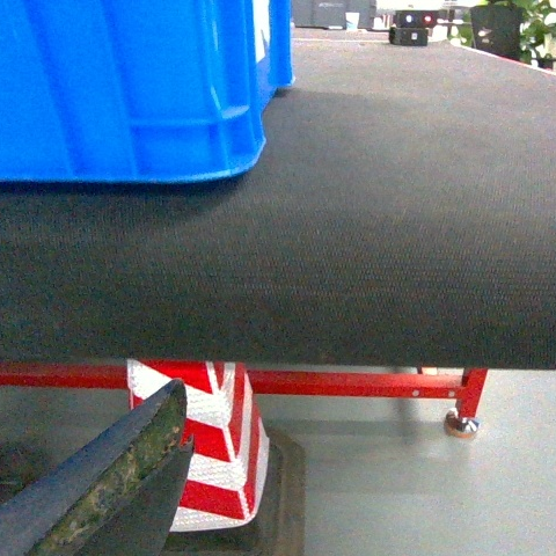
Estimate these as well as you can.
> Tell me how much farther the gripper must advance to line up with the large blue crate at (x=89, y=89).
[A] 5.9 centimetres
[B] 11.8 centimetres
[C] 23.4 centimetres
[B]
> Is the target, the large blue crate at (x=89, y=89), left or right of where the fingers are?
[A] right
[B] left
[B]
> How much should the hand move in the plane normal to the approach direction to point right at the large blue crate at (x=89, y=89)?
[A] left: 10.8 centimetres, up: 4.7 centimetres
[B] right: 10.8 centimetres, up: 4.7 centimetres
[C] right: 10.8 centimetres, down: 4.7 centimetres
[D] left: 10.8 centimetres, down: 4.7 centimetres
[A]
